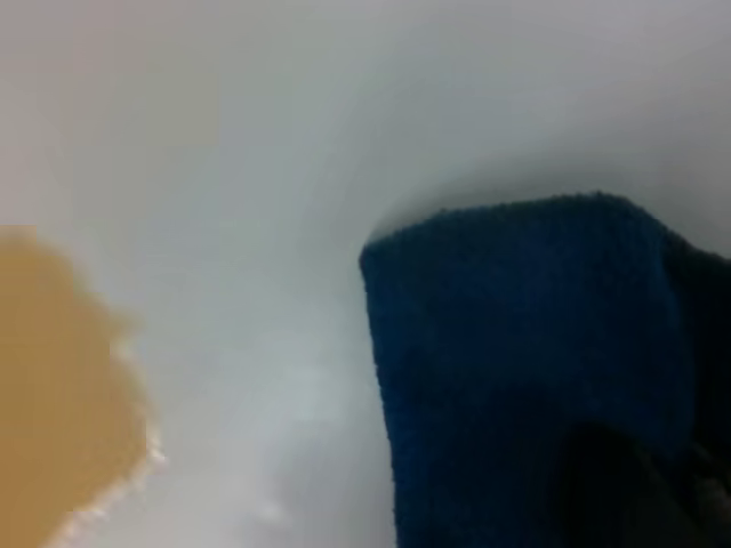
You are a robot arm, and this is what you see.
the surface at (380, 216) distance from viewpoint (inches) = 5.5
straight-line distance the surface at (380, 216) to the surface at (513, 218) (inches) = 1.0
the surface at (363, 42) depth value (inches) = 5.5
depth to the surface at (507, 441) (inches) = 4.9
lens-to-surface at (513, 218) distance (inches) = 5.4
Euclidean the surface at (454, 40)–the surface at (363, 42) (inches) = 0.7
